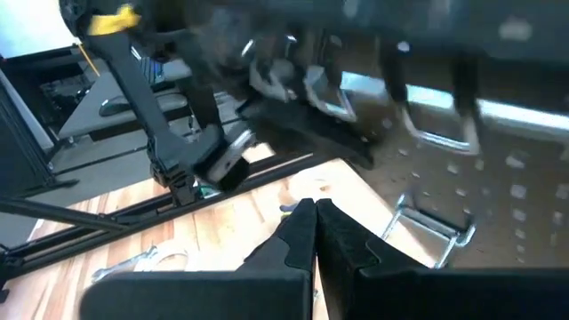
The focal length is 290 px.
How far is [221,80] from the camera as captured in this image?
231 millimetres

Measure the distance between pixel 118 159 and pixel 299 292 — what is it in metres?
2.86

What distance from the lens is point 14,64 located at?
92.10 inches

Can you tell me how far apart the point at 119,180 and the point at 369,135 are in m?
2.46

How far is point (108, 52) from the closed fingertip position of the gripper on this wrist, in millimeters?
492

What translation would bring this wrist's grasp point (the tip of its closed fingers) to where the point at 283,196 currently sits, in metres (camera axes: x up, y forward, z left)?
(-0.061, 0.514, 0.026)

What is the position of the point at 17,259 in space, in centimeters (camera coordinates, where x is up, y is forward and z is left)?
(-19.3, 55.6, 53.3)

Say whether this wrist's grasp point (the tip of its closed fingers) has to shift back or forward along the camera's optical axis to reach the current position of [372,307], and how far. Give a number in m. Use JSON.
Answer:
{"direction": "back", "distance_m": 0.058}

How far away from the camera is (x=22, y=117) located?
89.21 inches

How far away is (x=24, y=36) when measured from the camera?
2205 mm

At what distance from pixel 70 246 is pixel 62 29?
2.48m

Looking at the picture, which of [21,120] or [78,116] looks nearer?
[78,116]

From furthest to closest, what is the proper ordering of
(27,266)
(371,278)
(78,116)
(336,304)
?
(78,116) > (27,266) > (336,304) > (371,278)

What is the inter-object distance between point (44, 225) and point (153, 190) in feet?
0.80

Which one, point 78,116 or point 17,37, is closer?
point 78,116

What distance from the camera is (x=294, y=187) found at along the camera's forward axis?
63.2cm

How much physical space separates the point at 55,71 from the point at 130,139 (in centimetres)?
84.0

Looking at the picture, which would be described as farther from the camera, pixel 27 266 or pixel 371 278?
pixel 27 266

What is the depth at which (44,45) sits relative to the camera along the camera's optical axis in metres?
2.28

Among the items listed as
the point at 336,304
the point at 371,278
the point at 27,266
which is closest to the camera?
the point at 371,278

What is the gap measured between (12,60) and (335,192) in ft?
9.94

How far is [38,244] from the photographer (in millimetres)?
586

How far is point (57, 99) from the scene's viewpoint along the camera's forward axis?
2.83m

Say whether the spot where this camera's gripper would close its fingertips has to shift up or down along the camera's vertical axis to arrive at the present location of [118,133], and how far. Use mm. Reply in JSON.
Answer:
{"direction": "up", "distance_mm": 98}

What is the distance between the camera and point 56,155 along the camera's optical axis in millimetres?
2663

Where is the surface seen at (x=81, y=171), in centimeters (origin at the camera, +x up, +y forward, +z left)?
(-9.4, 241.6, 177.3)

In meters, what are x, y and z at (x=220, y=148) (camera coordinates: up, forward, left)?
(0.008, 0.192, 0.046)
